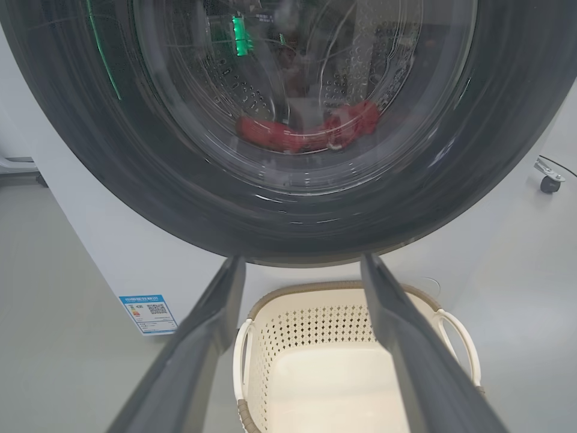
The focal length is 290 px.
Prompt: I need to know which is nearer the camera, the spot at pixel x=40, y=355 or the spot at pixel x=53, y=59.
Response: The spot at pixel x=53, y=59, by the look of it.

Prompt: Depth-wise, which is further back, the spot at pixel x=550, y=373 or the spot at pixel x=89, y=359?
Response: Probably the spot at pixel x=550, y=373.

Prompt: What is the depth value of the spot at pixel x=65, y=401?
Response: The spot at pixel x=65, y=401 sits about 37.6 cm away.

